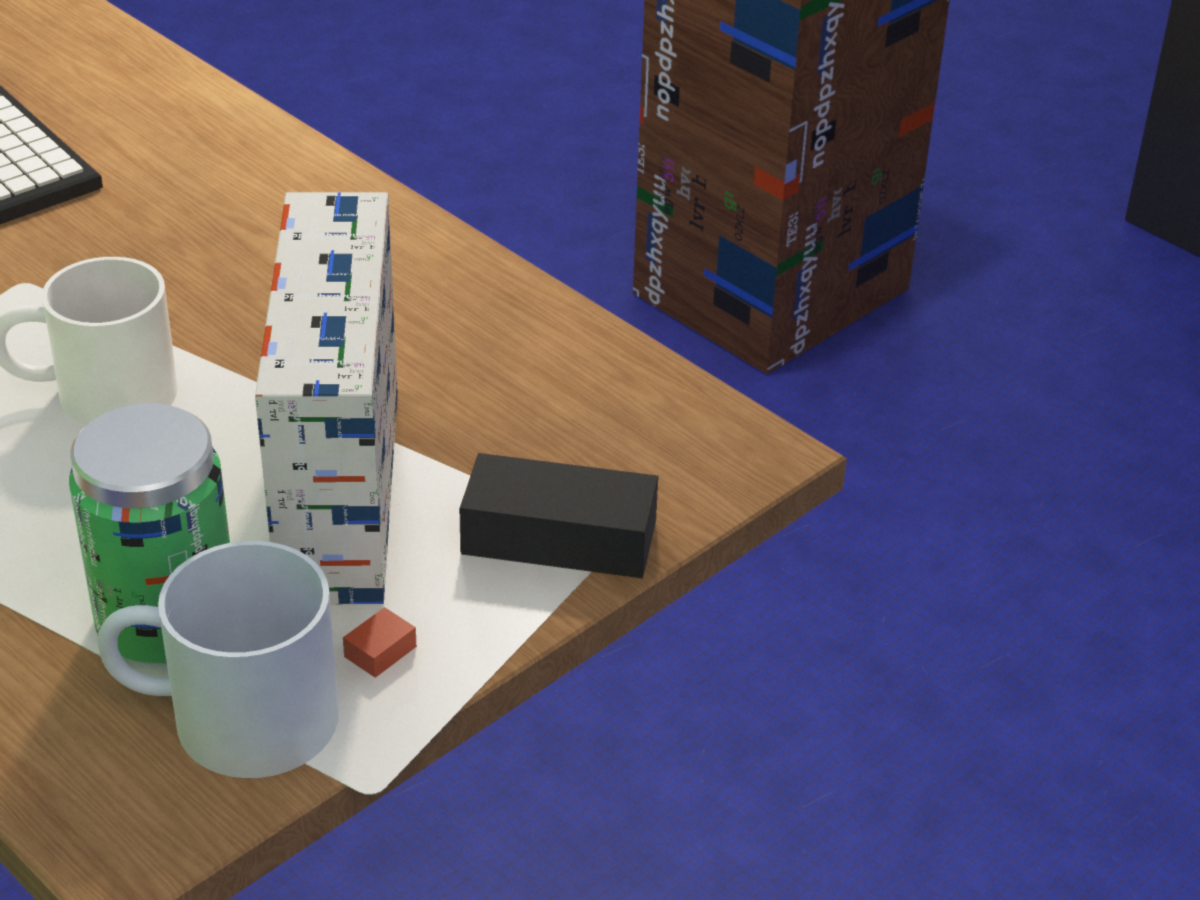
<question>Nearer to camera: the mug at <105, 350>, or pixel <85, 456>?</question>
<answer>pixel <85, 456></answer>
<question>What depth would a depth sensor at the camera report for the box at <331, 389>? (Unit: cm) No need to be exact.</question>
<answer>~111 centimetres</answer>
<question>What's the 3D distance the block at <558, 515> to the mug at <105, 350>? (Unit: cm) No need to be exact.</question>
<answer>~30 centimetres</answer>
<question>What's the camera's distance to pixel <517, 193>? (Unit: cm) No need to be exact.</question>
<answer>~320 centimetres</answer>
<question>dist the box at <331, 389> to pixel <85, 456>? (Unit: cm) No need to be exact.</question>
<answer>~13 centimetres</answer>
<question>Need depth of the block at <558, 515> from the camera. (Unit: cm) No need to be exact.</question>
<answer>~121 centimetres</answer>
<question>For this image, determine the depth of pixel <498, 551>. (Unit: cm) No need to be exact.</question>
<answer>~123 centimetres</answer>
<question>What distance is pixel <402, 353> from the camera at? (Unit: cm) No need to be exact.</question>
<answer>~139 centimetres</answer>
